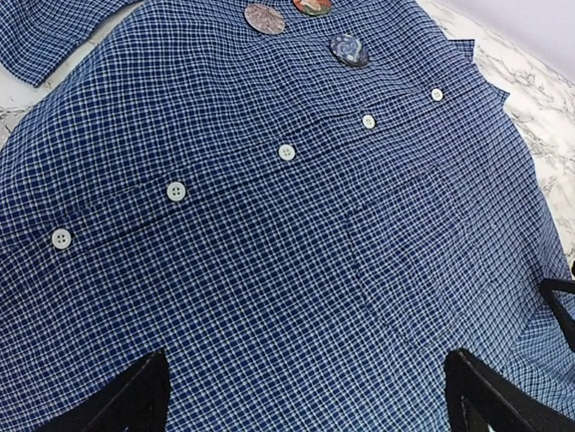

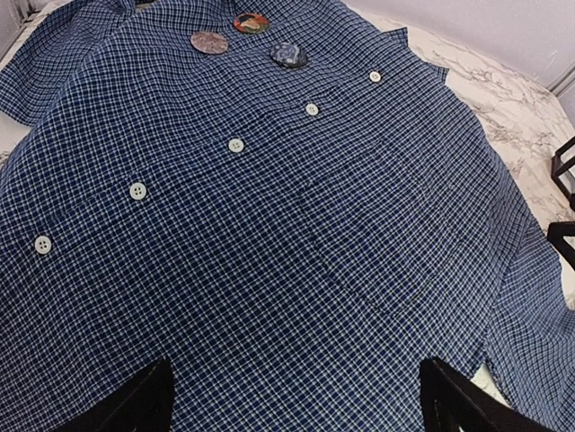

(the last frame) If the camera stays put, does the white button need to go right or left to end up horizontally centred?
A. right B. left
A
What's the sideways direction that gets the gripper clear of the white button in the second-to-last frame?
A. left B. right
B
